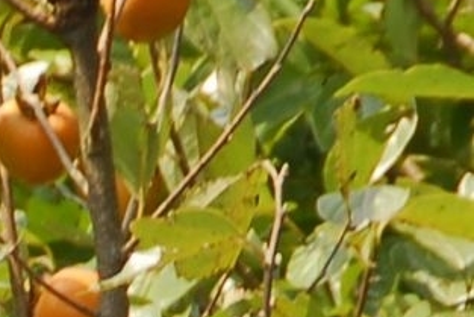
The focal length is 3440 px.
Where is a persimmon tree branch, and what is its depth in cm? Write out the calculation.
Location: (238, 117)
Edge pixels: (132, 244), (314, 2)
Span in pixels = √((314 − 132)² + (244 − 2)²) = 303 px
True span ≈ 17.0 cm
Depth = focal length × true span ÷ span in pixels = 3440 × 17.0 ÷ 303 = 193.0 cm
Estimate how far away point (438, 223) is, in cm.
199.6
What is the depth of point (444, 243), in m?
2.053
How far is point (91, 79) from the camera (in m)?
1.970
